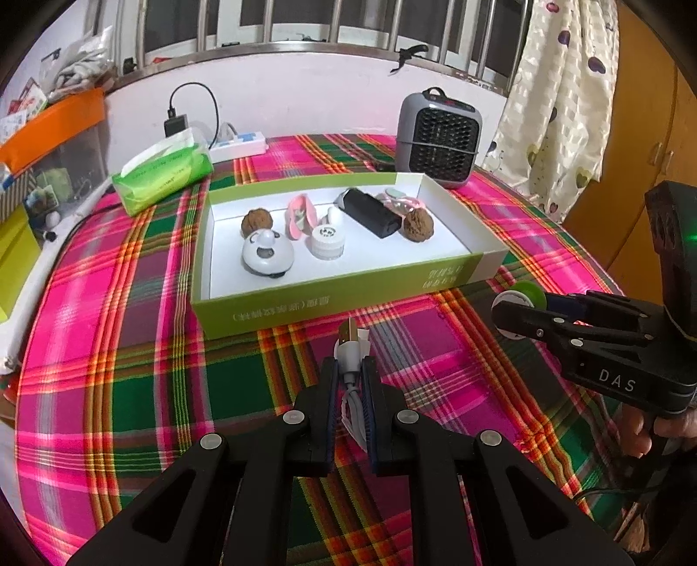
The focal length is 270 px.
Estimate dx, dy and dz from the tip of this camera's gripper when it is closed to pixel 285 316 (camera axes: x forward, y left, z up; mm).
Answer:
(31, 39, 22)

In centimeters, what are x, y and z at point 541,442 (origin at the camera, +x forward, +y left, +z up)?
(12.3, -12.7, -9.6)

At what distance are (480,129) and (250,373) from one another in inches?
15.10

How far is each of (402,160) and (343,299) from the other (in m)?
0.247

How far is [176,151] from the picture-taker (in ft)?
0.900

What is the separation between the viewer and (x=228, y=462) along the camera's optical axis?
62mm

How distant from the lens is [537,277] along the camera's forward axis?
23.9cm

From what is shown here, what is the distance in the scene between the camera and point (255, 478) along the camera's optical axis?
0.052 m

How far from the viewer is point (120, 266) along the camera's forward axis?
19.0 cm

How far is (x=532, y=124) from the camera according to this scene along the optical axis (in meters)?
0.524

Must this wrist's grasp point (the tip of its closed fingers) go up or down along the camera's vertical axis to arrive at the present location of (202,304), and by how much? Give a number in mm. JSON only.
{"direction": "up", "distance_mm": 30}

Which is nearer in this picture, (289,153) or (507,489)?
(507,489)

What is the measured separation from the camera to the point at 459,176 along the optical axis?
0.326 metres

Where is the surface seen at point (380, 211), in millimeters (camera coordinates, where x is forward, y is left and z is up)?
(241, -30, 79)

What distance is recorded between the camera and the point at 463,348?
17.2 centimetres

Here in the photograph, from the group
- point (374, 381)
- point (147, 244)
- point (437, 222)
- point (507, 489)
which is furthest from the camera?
point (437, 222)

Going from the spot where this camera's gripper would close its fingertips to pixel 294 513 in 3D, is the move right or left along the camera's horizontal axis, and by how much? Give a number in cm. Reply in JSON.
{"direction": "left", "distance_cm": 2.6}

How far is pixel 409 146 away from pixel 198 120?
443 mm

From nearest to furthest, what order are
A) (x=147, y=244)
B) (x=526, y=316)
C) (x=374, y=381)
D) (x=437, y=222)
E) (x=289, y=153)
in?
(x=374, y=381) → (x=526, y=316) → (x=147, y=244) → (x=437, y=222) → (x=289, y=153)

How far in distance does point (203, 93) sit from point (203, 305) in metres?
0.528

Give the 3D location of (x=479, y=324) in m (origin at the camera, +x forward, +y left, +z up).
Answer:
(0.187, -0.100, -0.022)

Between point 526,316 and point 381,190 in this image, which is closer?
point 526,316

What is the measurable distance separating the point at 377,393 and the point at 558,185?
0.919 metres

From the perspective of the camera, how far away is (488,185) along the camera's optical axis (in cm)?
40.4

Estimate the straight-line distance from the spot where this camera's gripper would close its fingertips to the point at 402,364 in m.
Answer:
0.045

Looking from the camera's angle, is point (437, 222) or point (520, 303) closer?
point (520, 303)

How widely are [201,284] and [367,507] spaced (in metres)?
0.162
